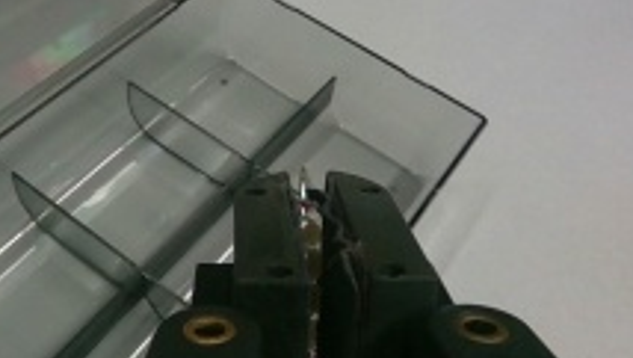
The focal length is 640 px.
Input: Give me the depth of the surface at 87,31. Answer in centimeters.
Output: 28.8 centimeters
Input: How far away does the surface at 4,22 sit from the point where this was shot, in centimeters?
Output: 28.2 centimeters
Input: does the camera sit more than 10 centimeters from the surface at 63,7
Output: yes
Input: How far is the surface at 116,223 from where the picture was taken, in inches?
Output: 9.0 inches
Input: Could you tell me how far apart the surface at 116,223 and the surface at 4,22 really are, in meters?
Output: 0.124 meters
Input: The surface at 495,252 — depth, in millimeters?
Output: 264 millimeters
